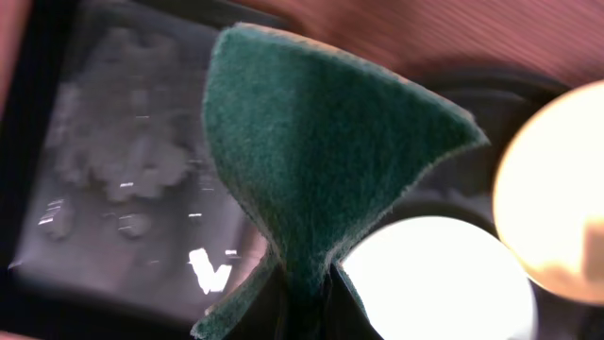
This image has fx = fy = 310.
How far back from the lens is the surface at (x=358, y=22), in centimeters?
26.1 cm

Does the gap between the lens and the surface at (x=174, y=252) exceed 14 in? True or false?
false

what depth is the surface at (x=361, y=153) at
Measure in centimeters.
7.8 cm

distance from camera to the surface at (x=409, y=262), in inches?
10.6 in

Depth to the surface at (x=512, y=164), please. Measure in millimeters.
266 mm

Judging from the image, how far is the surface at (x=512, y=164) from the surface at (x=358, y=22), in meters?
0.183 m

